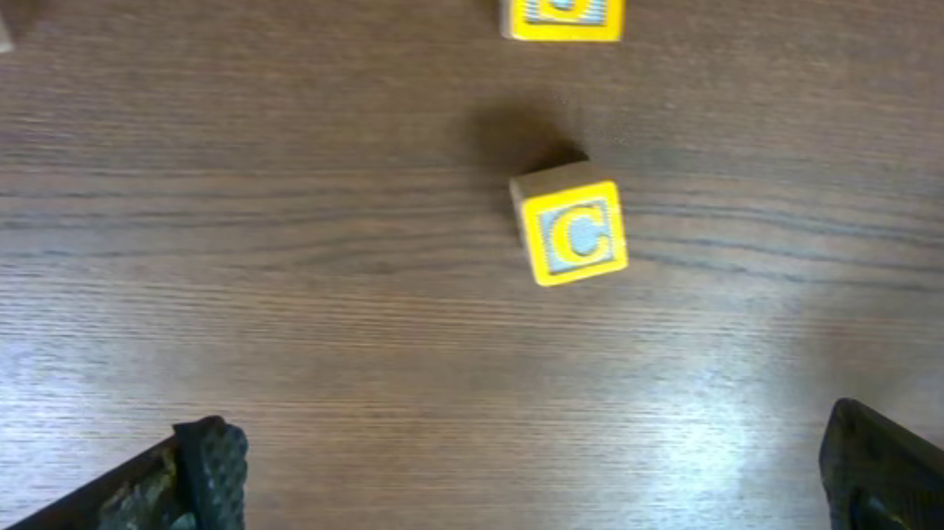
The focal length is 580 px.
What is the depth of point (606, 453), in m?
0.25
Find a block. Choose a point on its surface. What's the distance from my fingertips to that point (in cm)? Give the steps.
Where the fingertips would meet: pixel (509, 447), depth ≈ 9.5 cm
Block: pixel (568, 205), depth ≈ 17.8 cm
Forward = object depth − fingertip depth = 17.8 − 9.5 = 8.3 cm
Right of the fingertips ≈ 1.7 cm
Down from the fingertips ≈ -4.5 cm
Straight-line distance = √(forward² + right² + down²) = √(8.3² + 1.7² + (-4.5)²) = 9.6 cm
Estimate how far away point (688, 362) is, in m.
0.24
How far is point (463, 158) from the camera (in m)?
0.20
